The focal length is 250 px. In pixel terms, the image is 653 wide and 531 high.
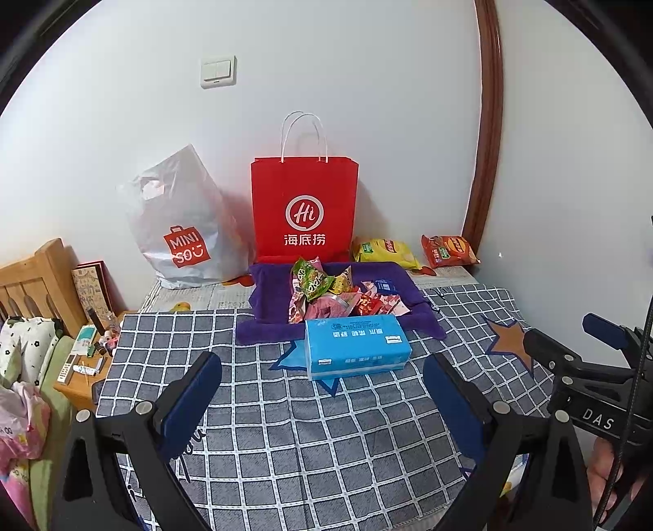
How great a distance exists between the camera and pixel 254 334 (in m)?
0.409

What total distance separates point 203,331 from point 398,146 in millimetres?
664

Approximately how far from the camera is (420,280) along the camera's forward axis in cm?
62.0

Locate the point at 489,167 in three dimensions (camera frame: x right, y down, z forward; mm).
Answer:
(541, -376, 612)

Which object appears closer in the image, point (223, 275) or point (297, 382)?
point (297, 382)

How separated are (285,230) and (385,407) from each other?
1.375ft

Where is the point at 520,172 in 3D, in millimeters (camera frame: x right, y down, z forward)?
(583, -327, 508)

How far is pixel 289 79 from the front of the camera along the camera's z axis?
1.502 feet

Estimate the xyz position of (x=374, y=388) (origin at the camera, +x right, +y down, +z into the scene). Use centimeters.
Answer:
(8.1, 16.0, 35.7)

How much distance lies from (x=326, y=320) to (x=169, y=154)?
1.872ft

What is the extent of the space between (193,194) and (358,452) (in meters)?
0.512

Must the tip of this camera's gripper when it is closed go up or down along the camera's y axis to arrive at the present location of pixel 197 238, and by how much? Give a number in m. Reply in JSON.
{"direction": "up", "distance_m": 0.132}

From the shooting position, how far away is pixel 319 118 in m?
0.529

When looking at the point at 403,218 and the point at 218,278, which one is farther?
the point at 403,218

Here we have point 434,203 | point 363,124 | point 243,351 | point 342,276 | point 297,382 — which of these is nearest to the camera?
point 297,382

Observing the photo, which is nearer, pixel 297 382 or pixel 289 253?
pixel 297 382

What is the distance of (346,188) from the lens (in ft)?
1.698

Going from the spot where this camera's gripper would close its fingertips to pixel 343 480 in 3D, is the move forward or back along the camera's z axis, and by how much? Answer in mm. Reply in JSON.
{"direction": "forward", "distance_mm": 108}

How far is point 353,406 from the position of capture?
1.084ft

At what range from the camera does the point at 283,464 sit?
250 mm

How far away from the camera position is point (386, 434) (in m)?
0.289

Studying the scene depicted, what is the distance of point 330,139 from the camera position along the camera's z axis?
22.30 inches

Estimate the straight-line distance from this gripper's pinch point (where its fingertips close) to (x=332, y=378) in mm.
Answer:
265

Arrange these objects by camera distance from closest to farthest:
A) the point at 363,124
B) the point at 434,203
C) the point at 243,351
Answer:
1. the point at 243,351
2. the point at 363,124
3. the point at 434,203

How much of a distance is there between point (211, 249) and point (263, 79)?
0.436 m

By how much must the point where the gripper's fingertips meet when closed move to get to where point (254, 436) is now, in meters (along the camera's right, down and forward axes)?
(-0.088, 0.165, 0.146)

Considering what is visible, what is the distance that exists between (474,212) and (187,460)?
0.967 metres
